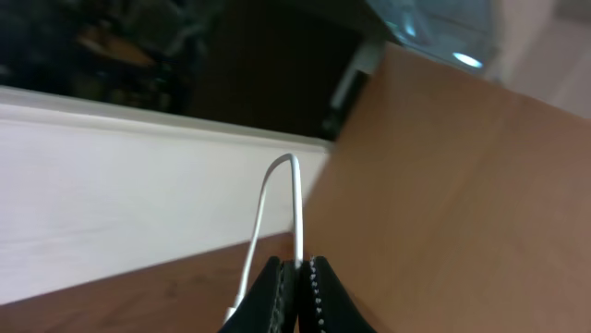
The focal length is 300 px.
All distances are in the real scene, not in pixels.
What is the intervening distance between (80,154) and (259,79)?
1.520 feet

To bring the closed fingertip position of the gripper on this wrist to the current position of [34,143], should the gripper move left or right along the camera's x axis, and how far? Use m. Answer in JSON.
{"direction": "left", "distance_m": 0.375}

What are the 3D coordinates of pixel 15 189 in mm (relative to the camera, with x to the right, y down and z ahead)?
(-414, 33, 435)

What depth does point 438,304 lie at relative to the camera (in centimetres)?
87.0

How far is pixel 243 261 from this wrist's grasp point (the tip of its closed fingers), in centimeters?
86.8

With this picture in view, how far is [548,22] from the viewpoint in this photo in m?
1.534

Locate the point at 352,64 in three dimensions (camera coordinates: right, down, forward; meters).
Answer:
(0.189, -0.355, 1.037)

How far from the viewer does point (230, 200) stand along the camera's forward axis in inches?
32.47

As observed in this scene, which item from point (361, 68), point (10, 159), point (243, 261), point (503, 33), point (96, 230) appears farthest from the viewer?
point (503, 33)

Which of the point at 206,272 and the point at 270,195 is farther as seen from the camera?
the point at 270,195

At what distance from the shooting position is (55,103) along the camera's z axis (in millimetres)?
444

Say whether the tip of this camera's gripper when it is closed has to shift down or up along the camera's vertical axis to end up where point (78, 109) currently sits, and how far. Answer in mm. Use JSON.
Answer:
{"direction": "up", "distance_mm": 122}

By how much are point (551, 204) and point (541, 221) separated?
4.7cm

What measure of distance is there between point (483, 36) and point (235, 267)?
1.734 metres

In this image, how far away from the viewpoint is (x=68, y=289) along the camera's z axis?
0.588 meters

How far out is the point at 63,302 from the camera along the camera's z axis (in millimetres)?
563

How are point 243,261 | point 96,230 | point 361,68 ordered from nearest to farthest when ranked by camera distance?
point 96,230
point 243,261
point 361,68

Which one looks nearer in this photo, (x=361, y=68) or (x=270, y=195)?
(x=270, y=195)

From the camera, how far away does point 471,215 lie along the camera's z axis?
32.31 inches

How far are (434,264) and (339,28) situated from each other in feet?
2.484

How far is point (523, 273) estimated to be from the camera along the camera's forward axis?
0.757 m

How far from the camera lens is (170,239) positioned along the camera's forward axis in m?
0.731

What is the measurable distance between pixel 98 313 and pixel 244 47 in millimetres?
645

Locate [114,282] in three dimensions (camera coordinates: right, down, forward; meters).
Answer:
(-0.400, 0.253, 0.649)

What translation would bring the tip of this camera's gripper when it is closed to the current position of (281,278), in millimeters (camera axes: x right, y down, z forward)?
(-3, -4, -17)

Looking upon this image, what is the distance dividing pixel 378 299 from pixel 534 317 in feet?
1.333

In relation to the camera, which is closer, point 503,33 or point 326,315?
point 326,315
